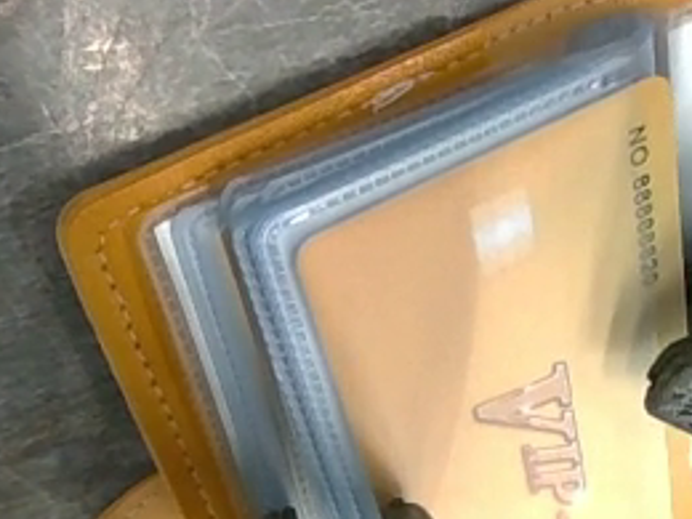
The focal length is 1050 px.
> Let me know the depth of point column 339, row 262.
12.7 centimetres
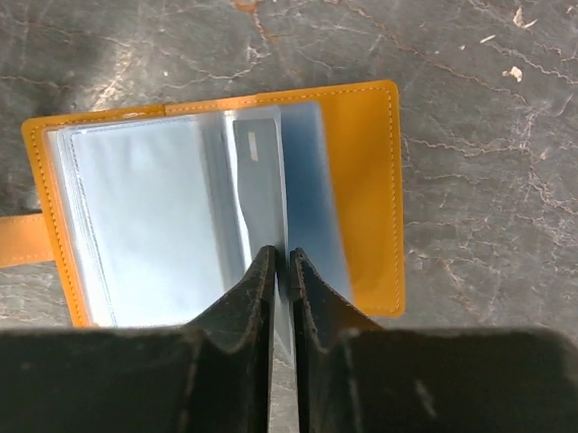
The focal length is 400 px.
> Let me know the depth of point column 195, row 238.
18.5 centimetres
